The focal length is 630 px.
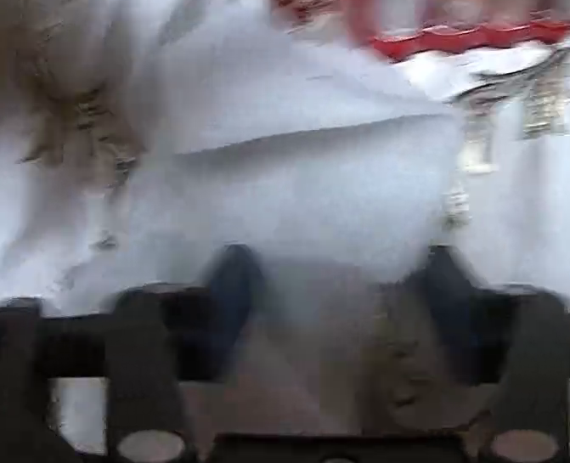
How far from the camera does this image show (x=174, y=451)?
6.1 cm

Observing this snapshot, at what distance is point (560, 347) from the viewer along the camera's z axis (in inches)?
3.23

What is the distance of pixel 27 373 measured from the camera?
7.4 cm

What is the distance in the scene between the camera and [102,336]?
0.089 m

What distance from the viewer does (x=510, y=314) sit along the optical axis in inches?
3.78

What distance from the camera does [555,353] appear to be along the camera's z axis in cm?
8.0
